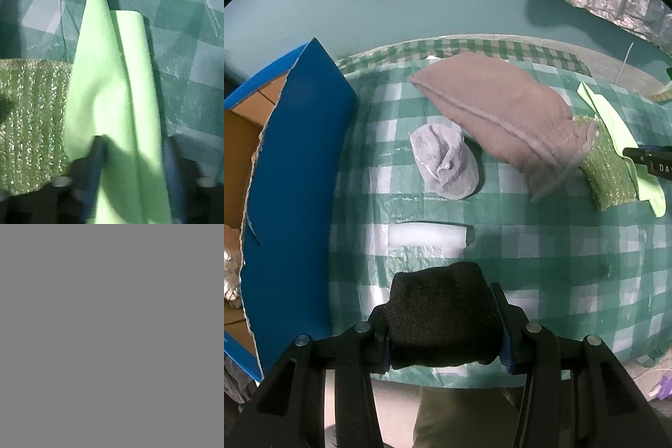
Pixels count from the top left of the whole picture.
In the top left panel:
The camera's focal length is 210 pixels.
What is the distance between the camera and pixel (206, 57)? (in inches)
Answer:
About 4.9 inches.
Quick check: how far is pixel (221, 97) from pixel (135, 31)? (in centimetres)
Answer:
They're about 7.0 centimetres apart.
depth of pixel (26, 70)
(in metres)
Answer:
Somewhere near 0.123 metres.
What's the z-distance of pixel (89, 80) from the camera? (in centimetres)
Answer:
About 11.8 centimetres from the camera.
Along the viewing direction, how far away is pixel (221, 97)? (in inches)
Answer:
4.8 inches from the camera.
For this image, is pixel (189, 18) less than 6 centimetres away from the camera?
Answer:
No.
